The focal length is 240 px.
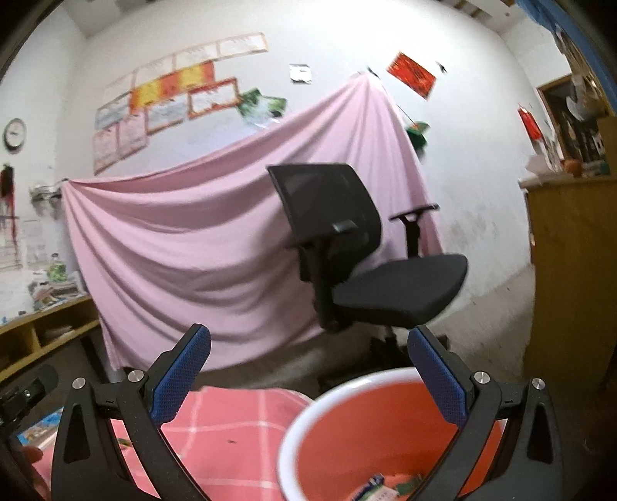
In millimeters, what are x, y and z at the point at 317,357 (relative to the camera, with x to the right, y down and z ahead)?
(57, 504, 1113)

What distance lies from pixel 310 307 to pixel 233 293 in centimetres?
33.9

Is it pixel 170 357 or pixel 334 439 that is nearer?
pixel 170 357

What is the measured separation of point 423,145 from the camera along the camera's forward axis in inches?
43.08

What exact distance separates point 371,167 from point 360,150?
100mm

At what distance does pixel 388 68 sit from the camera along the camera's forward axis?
1.08 metres

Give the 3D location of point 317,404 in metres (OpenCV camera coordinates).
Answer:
(0.016, 0.204, 0.283)

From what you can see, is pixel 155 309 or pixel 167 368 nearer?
pixel 167 368

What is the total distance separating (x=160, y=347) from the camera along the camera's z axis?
2.903ft

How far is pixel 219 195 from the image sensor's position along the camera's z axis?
3.104ft

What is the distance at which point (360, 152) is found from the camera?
1.04 meters

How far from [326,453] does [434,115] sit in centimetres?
167.2

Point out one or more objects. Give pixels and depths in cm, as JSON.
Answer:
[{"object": "red bucket", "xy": [348, 432], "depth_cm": 27.2}]

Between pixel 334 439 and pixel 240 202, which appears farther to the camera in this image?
pixel 240 202

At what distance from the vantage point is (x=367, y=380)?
314mm

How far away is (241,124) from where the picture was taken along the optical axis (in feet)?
3.25

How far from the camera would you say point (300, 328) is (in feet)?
3.33

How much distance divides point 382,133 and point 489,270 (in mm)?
1154
